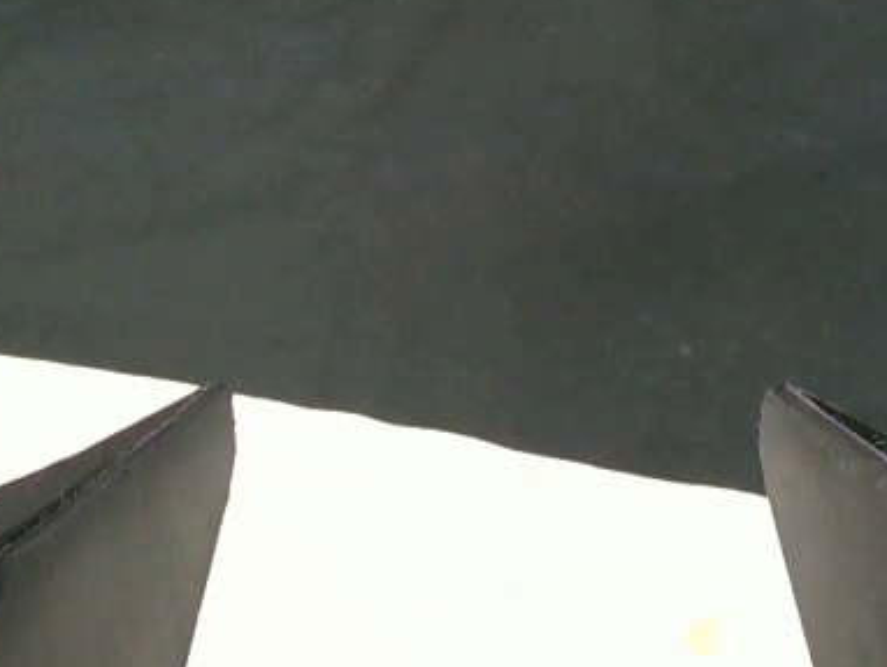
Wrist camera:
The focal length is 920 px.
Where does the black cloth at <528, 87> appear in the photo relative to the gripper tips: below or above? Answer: above
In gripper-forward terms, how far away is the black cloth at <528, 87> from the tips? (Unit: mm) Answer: approx. 124 millimetres
